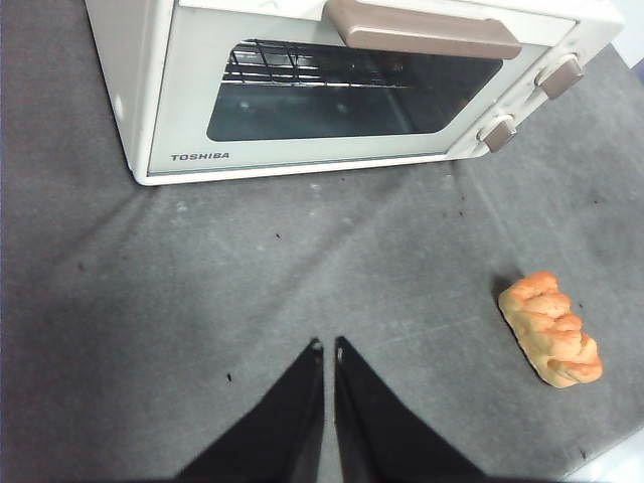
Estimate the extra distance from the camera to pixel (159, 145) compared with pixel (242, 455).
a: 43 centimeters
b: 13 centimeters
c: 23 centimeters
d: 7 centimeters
c

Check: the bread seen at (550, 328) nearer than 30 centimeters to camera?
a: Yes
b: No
b

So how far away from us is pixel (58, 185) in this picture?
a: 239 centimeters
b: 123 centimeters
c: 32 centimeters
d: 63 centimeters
c

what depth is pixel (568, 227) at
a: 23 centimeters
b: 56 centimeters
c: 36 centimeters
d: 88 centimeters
b

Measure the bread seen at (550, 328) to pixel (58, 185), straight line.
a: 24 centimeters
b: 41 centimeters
b

